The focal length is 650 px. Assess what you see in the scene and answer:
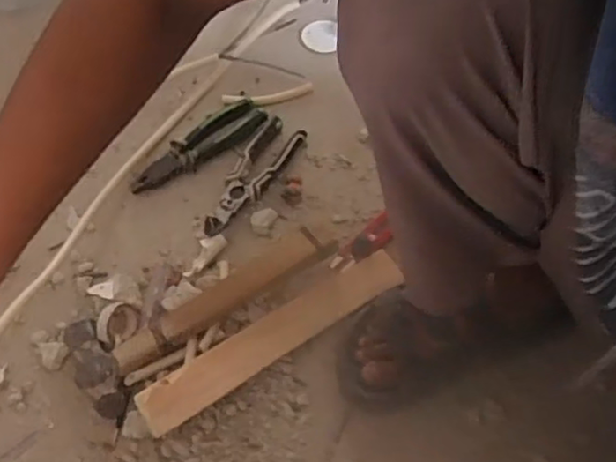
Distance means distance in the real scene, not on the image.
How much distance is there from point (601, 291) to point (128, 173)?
57.1cm

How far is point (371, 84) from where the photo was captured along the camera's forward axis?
0.314m

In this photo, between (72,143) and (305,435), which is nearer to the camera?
(72,143)

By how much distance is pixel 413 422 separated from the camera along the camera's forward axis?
651 millimetres

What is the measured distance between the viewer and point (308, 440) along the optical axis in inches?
25.35

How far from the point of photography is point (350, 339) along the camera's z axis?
683mm

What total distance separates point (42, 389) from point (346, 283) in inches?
13.23

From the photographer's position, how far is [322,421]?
65.3 centimetres

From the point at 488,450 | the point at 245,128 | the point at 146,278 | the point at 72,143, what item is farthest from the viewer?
the point at 245,128

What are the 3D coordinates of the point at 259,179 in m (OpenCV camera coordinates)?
(-0.057, -0.061, 0.765)

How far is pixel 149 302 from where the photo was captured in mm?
707

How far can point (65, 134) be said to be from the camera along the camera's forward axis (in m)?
0.382

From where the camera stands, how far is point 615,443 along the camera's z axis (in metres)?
0.617

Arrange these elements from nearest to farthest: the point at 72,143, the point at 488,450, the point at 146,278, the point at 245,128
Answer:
the point at 72,143 → the point at 488,450 → the point at 146,278 → the point at 245,128

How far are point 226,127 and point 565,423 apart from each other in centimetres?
50.8

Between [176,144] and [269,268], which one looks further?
[176,144]

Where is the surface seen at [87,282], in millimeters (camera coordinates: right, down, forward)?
(-247, 58, 729)

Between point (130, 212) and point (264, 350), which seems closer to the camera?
point (264, 350)

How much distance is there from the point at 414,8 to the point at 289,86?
0.618 metres

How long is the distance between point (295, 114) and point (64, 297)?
356 mm

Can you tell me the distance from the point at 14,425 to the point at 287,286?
31.0cm

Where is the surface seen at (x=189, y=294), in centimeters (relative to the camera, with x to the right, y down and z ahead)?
(-12.9, 6.9, 70.9)

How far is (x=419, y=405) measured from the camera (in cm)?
65.8
